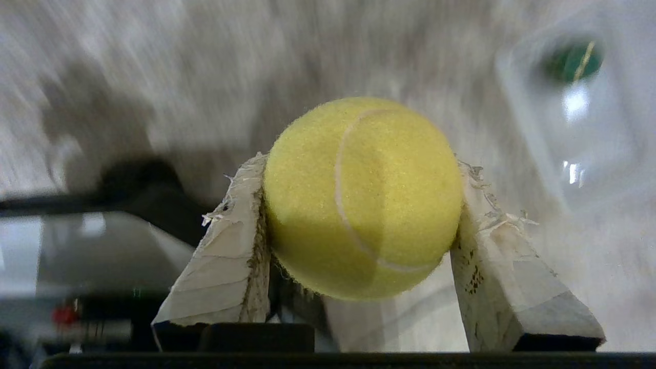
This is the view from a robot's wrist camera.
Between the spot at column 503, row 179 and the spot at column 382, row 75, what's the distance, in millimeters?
260

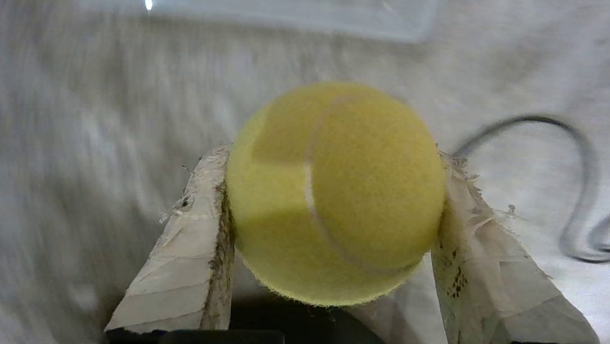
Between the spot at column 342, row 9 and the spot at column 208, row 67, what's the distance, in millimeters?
146

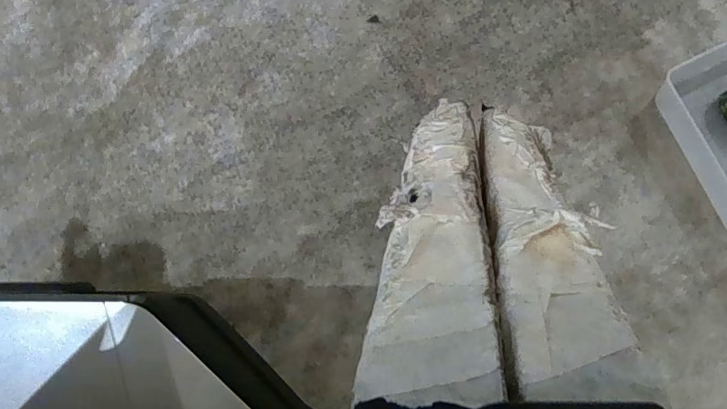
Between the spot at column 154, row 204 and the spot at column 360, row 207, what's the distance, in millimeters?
233

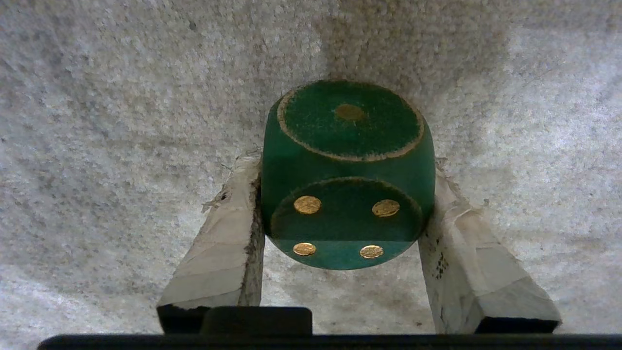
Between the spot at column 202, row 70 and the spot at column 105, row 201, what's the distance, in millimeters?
98

